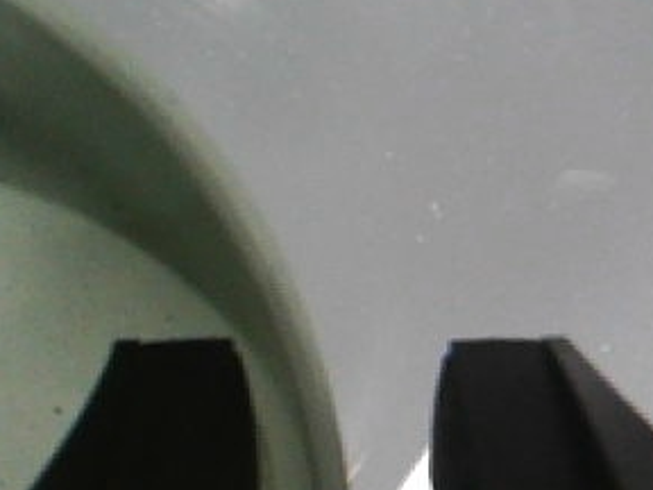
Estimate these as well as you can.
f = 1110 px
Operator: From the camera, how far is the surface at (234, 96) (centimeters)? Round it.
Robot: 16 cm.
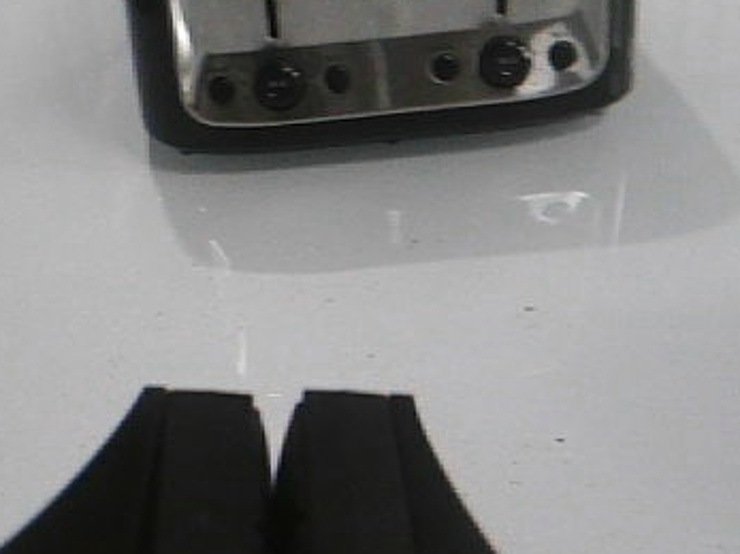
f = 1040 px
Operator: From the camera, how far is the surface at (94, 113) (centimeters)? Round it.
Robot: 62 cm.
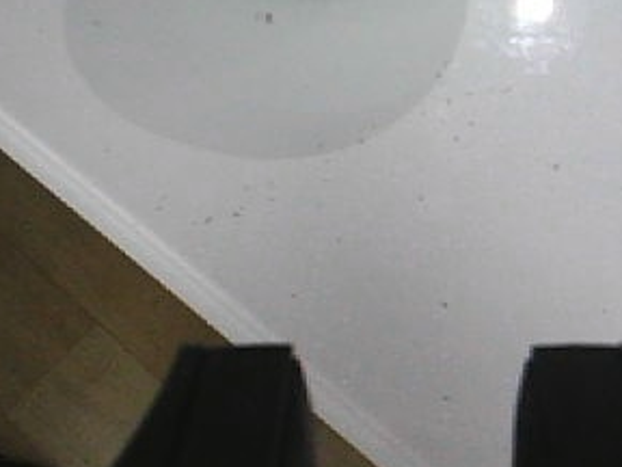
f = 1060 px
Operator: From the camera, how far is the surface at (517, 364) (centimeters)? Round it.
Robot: 33 cm.
